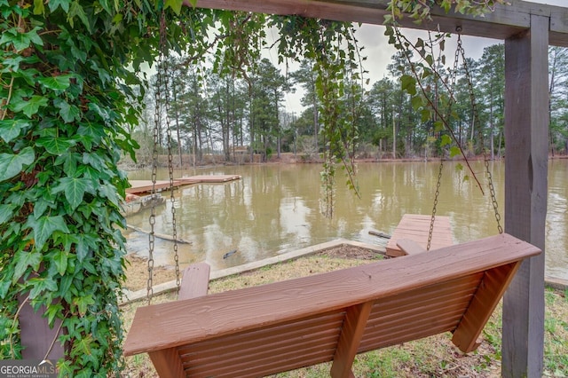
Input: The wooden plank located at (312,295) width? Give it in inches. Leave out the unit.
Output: 4.5
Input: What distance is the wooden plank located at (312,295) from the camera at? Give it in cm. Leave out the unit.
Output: 106.1
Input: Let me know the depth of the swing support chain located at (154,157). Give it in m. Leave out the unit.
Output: 1.507
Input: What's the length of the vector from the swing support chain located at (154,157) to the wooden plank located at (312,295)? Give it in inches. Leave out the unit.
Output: 37.3
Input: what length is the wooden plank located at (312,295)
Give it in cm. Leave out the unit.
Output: 132.9
